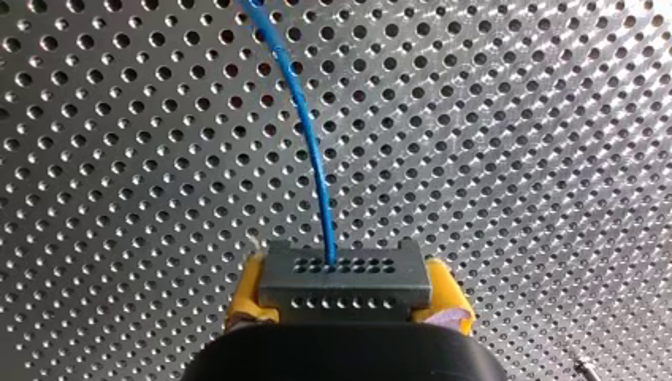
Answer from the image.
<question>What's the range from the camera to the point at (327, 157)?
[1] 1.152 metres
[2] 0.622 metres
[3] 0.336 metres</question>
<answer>3</answer>
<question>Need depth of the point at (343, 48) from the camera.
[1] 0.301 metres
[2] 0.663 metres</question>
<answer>1</answer>
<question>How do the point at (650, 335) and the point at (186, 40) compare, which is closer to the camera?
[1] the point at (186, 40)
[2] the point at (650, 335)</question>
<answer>1</answer>
